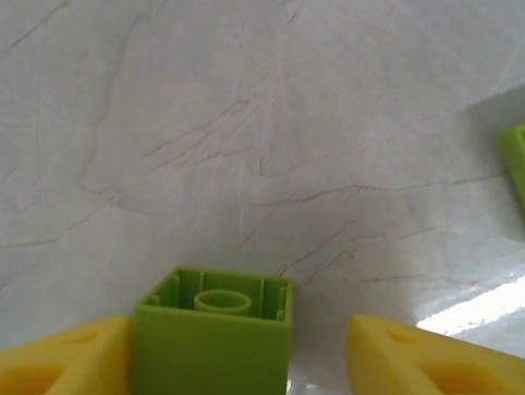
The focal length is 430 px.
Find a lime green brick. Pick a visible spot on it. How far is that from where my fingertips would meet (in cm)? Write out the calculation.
Where the fingertips would meet: at (241, 338), depth ≈ 9.3 cm
Lime green brick: at (214, 349), depth ≈ 8.3 cm
Ahead = object depth - fingertip depth = 8.3 - 9.3 = -1.0 cm
Right of the fingertips ≈ -0.5 cm
Down from the fingertips ≈ -0.1 cm
Distance = √(ahead² + right² + down²) = √((-1.0)² + (-0.5)² + (-0.1)²) = 1.1 cm
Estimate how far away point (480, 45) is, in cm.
10.3
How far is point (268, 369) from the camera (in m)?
0.082
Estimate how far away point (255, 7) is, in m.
0.110
